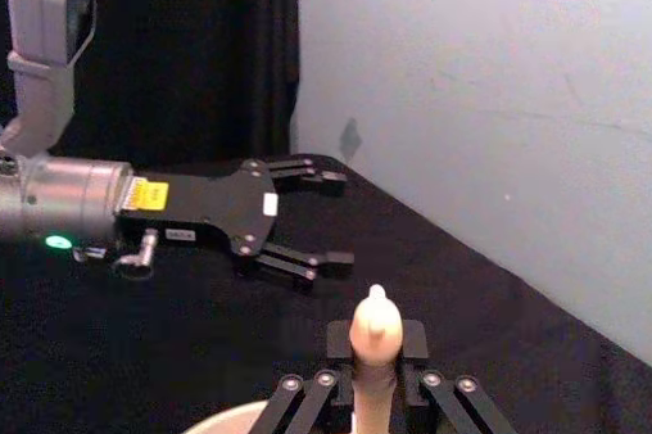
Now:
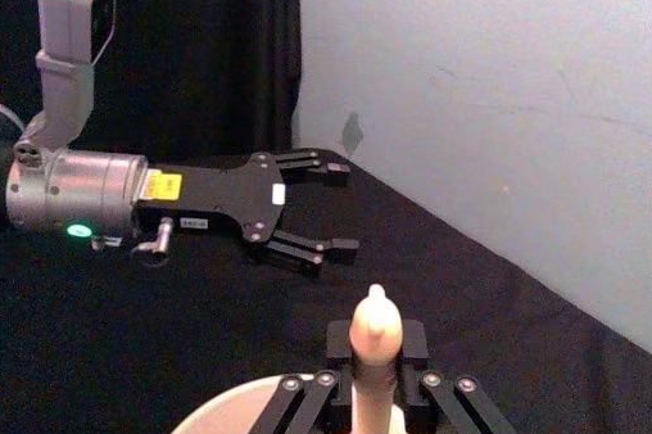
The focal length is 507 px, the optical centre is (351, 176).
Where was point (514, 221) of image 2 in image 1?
[517, 231]
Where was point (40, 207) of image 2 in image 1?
[16, 217]
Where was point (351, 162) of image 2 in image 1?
[349, 169]
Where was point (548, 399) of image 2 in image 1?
[555, 423]
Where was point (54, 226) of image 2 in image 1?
[32, 237]
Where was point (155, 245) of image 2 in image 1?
[139, 259]
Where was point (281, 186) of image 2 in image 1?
[273, 196]
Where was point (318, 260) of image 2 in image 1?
[312, 275]
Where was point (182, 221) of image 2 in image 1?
[168, 232]
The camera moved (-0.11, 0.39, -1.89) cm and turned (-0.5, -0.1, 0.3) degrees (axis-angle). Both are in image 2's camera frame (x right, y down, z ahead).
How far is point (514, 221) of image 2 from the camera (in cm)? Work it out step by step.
Match in image 1: (517, 231)
Lens distortion: small
With the camera's turn undone = (517, 231) rotated by (0.5, 0.1, -0.3) degrees = (518, 226)
Disparity in y = 226 − 221 = 5 px, too small to triangulate
Depth ≈ 54.6 cm
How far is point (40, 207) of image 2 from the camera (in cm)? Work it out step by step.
Match in image 1: (16, 217)
Lens distortion: small
With the camera's turn undone = (16, 217) rotated by (0.5, 0.1, -0.3) degrees = (18, 214)
Disparity in x = 18 − 40 = -22 px
Pixels from centre = 18 − 351 = -333 px
Depth = (focal length × move right − pixels from centre × move ahead) ÷ disparity = (507 × (-0.11) − (-333) × (-1.89)) ÷ (-22) = (-55.77 − 629.37) ÷ (-22) = -685.14 ÷ (-22) = 31.1 cm
